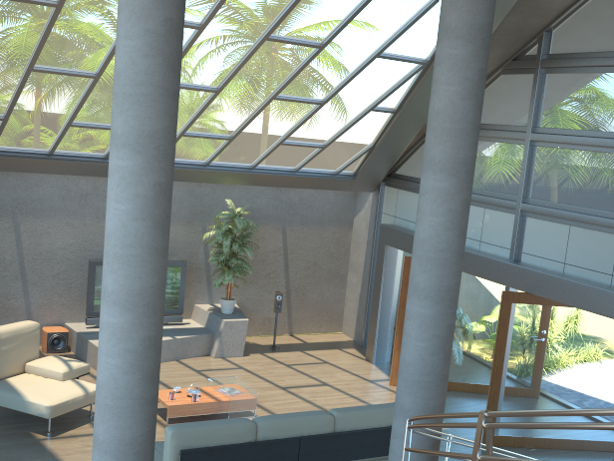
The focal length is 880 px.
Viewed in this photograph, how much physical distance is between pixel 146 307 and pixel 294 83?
6491mm

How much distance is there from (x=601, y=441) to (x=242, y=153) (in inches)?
251

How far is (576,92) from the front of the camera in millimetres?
10515

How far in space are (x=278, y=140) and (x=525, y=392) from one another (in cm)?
495

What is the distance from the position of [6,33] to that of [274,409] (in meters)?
5.62

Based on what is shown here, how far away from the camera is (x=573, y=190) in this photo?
10476 millimetres

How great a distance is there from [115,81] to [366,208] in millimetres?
10808

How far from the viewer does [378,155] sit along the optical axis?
13.7 metres

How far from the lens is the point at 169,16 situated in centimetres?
505

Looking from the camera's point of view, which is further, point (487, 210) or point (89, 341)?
point (89, 341)

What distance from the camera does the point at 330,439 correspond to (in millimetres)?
8659

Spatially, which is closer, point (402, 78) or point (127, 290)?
point (127, 290)

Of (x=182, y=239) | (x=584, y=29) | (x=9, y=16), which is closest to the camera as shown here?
(x=9, y=16)

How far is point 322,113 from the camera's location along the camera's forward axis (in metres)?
12.2

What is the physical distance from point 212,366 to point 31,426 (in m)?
3.65

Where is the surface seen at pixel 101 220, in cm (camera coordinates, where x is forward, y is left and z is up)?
(1379, 319, 16)

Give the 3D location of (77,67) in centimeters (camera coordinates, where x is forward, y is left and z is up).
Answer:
(1008, 258, 182)

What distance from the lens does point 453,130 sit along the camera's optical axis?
20.5 ft

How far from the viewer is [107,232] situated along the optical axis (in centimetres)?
522

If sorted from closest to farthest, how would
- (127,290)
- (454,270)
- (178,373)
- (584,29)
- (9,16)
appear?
(127,290) < (454,270) < (9,16) < (584,29) < (178,373)

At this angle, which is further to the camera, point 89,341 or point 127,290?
point 89,341

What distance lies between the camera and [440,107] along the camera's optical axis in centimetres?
628

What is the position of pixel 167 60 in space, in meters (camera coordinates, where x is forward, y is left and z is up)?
(5.08, 0.79, 0.96)
